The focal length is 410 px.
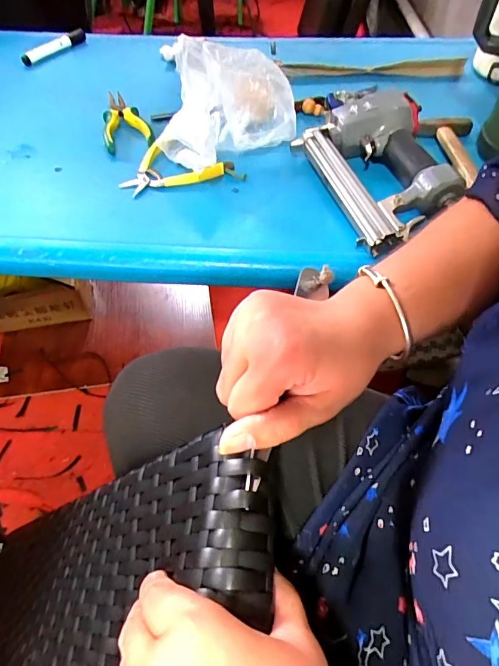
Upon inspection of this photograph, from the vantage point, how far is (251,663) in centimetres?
15.6

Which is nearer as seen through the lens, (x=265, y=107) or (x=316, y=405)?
(x=316, y=405)

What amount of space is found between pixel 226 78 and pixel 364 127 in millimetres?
189

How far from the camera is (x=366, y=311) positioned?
25.0 cm

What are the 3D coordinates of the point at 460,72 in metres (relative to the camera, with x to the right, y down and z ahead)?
(0.364, -0.450, 0.725)

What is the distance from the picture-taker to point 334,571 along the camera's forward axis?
0.876 feet

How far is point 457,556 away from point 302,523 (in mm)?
149

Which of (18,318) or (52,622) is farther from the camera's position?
(18,318)

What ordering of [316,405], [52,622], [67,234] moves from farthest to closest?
[67,234] → [52,622] → [316,405]

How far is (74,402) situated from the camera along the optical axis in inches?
36.06

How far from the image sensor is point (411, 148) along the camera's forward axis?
20.72 inches

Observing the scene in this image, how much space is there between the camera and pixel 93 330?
1.023 m

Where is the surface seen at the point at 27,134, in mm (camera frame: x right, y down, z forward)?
(-327, -291, 609)

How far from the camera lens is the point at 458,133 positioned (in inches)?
24.06

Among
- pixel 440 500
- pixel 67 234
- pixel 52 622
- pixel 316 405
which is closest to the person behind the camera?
pixel 440 500

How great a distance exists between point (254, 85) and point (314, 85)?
0.732ft

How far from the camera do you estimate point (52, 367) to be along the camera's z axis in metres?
0.963

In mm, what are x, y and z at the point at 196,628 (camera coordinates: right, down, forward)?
(-21, 117, 163)

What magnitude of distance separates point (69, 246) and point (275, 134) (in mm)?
314

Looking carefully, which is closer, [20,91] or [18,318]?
[20,91]

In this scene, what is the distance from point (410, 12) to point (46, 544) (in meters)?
1.880

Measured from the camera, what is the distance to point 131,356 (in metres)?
0.965

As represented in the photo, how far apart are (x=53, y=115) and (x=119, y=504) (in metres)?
0.613
